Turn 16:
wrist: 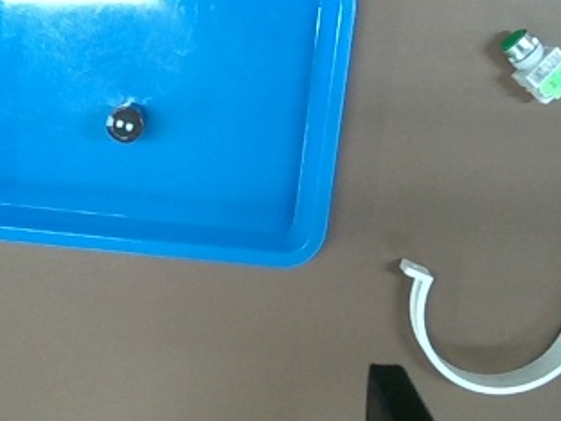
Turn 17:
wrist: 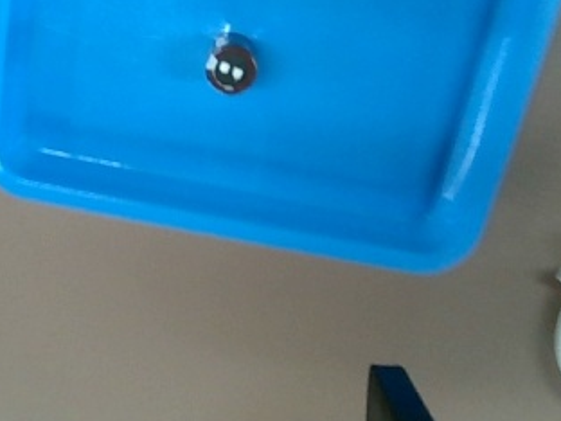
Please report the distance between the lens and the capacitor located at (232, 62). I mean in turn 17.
Around 15.8 inches
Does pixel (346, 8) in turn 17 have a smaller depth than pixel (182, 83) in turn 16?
Yes
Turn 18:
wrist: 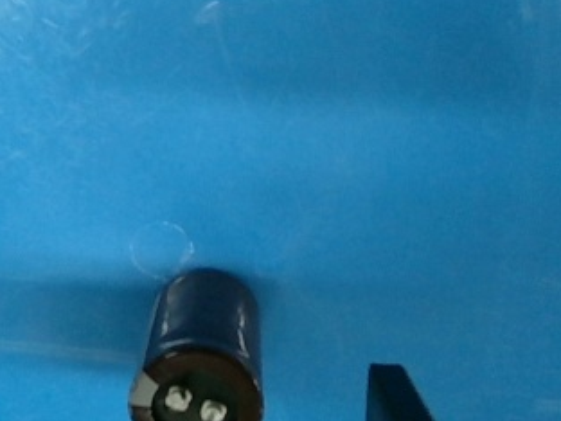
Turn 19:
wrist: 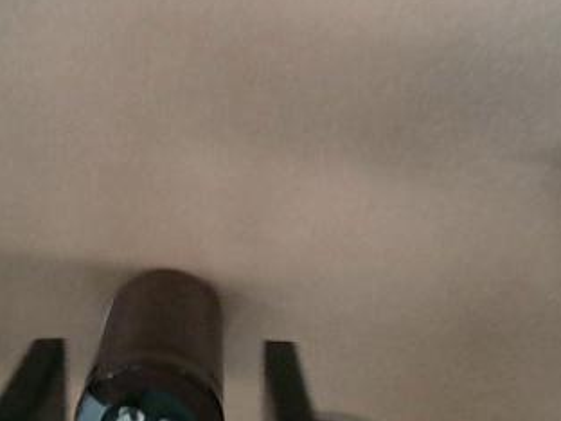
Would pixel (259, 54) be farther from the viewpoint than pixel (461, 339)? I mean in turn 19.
No
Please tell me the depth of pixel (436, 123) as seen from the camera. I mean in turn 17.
Around 18.4 inches
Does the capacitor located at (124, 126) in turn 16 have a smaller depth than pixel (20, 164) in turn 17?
No
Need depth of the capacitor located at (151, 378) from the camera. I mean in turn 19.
Around 5.3 inches
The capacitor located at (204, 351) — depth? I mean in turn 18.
Around 6.2 inches
